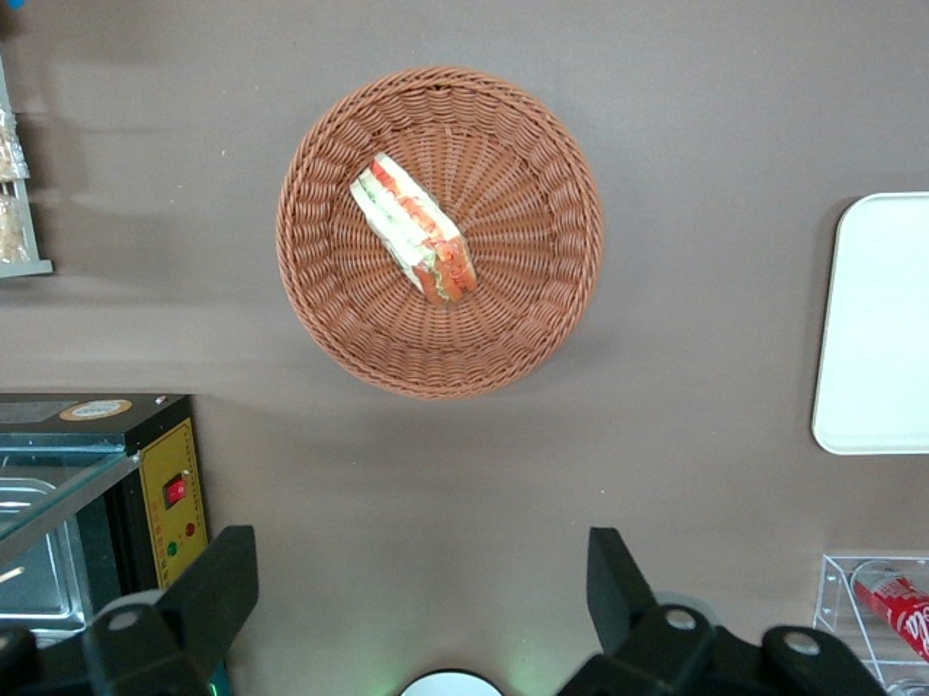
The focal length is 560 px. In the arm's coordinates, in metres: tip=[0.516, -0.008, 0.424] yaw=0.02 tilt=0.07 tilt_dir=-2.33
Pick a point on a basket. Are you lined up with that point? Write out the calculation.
Basket: pixel (537, 312)
Spot straight below the gripper: (473, 320)
Error right in the picture: about 0.063 m
Error up in the picture: about 0.010 m
Picture right, in the arm's axes = (cos(yaw), sin(yaw)) = (cos(0.02), sin(0.02)) = (1.000, 0.020)
Picture up, in the arm's axes = (-sin(yaw), cos(yaw)) = (-0.020, 1.000)
Move = error right * picture right + error up * picture up = 0.063 * (1.000, 0.020) + 0.010 * (-0.020, 1.000) = (0.063, 0.011) m
New position = tip + move = (0.516, -0.008) + (0.063, 0.011) = (0.579, 0.003) m
Distance to move = sqrt(0.063^2 + 0.011^2) = 0.064 m
Lined up (within 0.02 m)? 0.064 >= 0.02, so no
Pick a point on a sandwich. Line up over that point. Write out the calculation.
Sandwich: pixel (414, 229)
Spot straight below the gripper: (473, 320)
Error right in the picture: about -0.042 m
Error up in the picture: about 0.089 m
Picture right, in the arm's axes = (cos(yaw), sin(yaw)) = (cos(0.02), sin(0.02)) = (1.000, 0.020)
Picture up, in the arm's axes = (-sin(yaw), cos(yaw)) = (-0.020, 1.000)
Move = error right * picture right + error up * picture up = -0.042 * (1.000, 0.020) + 0.089 * (-0.020, 1.000) = (-0.044, 0.088) m
New position = tip + move = (0.516, -0.008) + (-0.044, 0.088) = (0.472, 0.080) m
Distance to move = sqrt((-0.044)^2 + 0.088^2) = 0.098 m
Lined up already (within 0.02 m)? 0.098 >= 0.02, so no
